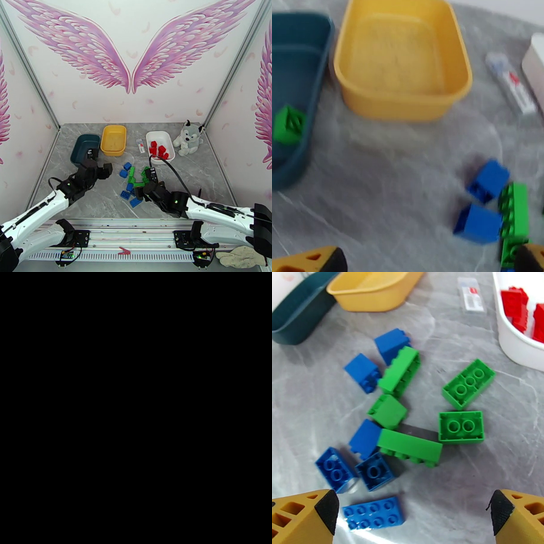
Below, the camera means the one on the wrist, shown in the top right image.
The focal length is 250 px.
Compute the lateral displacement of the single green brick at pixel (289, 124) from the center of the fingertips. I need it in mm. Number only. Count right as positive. -158
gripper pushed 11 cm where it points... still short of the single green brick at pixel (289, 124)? Yes.
